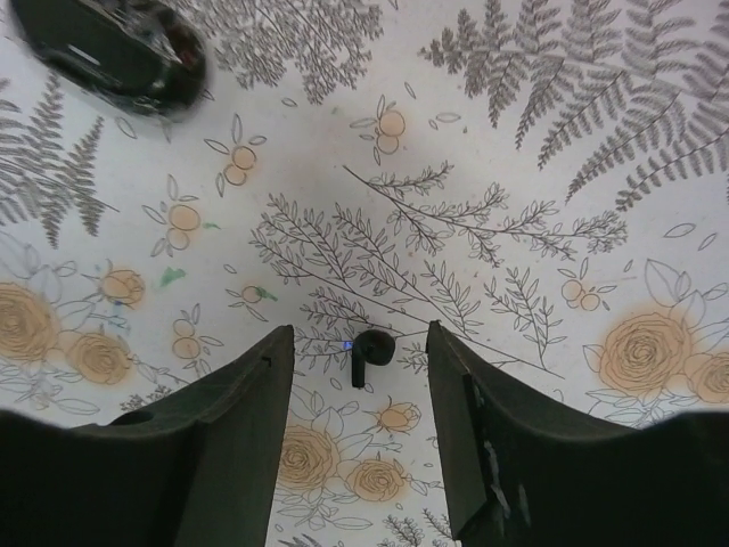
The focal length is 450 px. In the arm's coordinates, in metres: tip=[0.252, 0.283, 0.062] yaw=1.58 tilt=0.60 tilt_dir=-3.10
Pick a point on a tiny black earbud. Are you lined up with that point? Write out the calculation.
Tiny black earbud: at (373, 348)
Spot straight below the gripper: (365, 291)
Error right in the picture ≈ 0.003 m
Error up in the picture ≈ -0.026 m
Picture right, in the arm's axes = (cos(yaw), sin(yaw)) = (cos(1.58), sin(1.58)) = (-0.009, 1.000)
Picture up, in the arm's axes = (-sin(yaw), cos(yaw)) = (-1.000, -0.009)
Move = error right · picture right + error up · picture up = 0.003 · (-0.009, 1.000) + (-0.026) · (-1.000, -0.009) = (0.026, 0.003) m
Target = tip + move = (0.252, 0.283) + (0.026, 0.003) = (0.278, 0.286) m
Length of the move = √(0.026² + 0.003²) = 0.026 m
Lined up (within 0.02 m)? 0.026 ≥ 0.02, so no
